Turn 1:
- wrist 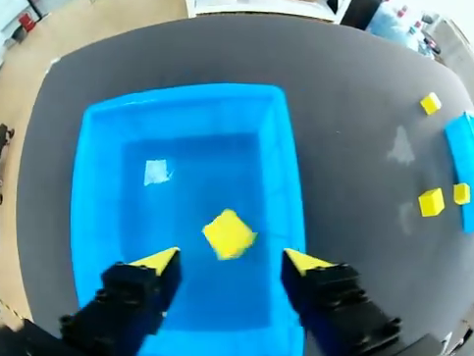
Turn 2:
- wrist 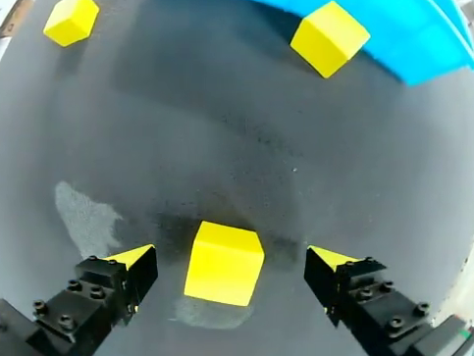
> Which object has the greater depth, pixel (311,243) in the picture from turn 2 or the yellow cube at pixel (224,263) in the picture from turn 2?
Pixel (311,243) in the picture from turn 2.
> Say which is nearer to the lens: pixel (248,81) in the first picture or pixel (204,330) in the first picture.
Pixel (204,330) in the first picture.
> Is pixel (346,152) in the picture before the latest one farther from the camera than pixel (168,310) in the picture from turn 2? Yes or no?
Yes.
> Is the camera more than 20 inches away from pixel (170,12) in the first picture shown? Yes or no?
Yes.
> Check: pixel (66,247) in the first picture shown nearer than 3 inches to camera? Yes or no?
No.
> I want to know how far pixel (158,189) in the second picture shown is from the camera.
4.2 inches.
